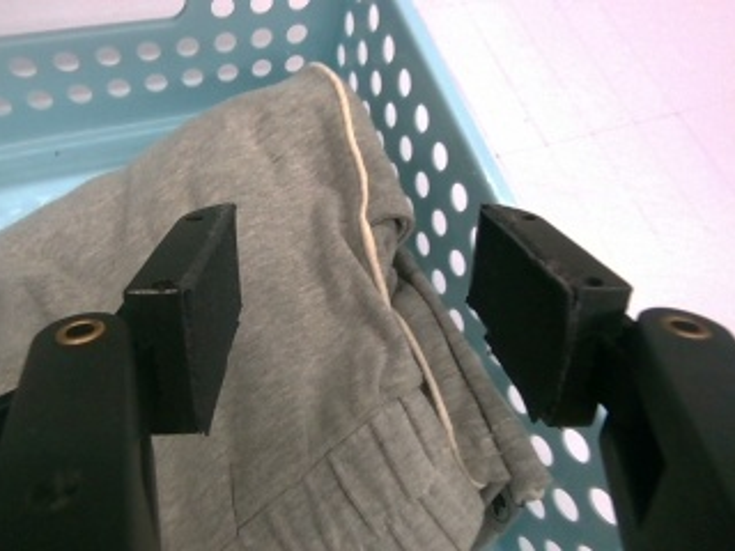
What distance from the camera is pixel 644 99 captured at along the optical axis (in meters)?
0.29

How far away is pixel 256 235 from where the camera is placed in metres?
0.16

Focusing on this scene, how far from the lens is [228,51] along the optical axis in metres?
0.20

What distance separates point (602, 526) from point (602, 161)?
0.20 meters

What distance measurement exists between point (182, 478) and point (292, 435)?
0.03 meters

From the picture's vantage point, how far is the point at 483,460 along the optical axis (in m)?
0.14

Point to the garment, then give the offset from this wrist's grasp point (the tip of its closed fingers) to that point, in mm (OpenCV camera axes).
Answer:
(304, 379), offset (-15, 35, 37)

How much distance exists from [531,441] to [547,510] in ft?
0.07

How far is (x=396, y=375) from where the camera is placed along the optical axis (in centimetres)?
14.3

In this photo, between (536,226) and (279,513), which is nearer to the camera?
(536,226)

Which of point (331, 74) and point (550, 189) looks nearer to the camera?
point (331, 74)

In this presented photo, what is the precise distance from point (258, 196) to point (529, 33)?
0.22 m

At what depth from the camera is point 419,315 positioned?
172mm

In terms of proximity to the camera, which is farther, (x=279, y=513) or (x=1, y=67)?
(x=1, y=67)

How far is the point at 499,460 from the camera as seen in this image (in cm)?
14.3

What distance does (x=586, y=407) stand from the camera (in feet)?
0.28

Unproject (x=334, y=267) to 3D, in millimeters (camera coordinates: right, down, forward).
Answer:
(-11, -3, 160)

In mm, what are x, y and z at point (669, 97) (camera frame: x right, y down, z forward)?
(173, -103, 298)
